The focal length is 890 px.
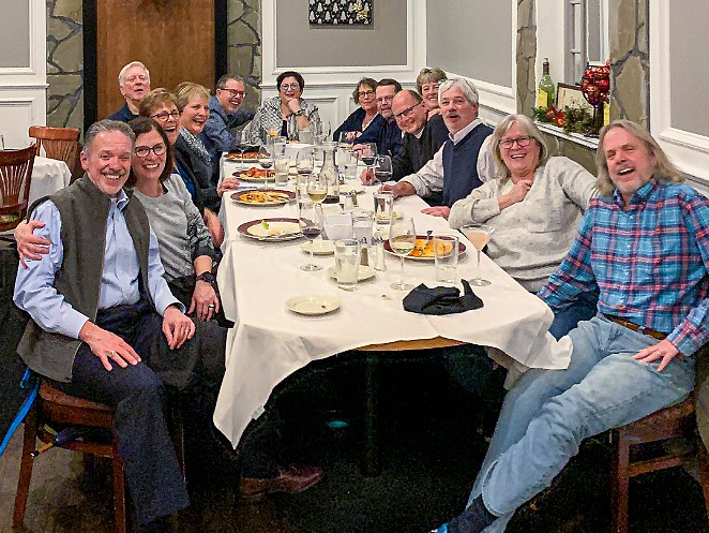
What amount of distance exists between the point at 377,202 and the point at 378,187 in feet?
3.63

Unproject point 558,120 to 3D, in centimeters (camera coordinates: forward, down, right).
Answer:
(438, -72, 101)

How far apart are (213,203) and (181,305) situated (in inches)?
58.8

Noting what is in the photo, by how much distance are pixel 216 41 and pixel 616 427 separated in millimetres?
6038

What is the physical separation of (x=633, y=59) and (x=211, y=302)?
1.86 m

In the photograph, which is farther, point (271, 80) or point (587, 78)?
point (271, 80)

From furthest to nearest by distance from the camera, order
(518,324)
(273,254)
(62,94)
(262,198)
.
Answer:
(62,94)
(262,198)
(273,254)
(518,324)

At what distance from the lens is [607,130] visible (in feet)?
9.01

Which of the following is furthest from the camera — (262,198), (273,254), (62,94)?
(62,94)

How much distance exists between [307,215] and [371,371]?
2.18 ft

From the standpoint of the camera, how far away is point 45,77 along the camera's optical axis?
24.1 ft

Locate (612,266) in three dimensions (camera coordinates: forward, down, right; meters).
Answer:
(2.70, 0.00, 0.78)

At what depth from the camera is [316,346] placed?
2.12m

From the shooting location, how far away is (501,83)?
5.45 metres

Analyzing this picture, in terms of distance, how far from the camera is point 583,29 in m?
4.61

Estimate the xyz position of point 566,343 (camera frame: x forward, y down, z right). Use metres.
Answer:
(2.39, 0.21, 0.57)

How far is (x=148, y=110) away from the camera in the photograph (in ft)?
12.6

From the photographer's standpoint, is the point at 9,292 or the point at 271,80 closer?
the point at 9,292

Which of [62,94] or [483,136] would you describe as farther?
[62,94]

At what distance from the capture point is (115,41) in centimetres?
754

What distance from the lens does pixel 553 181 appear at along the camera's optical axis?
10.8ft

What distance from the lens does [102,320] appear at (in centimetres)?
268

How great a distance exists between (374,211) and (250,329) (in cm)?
112
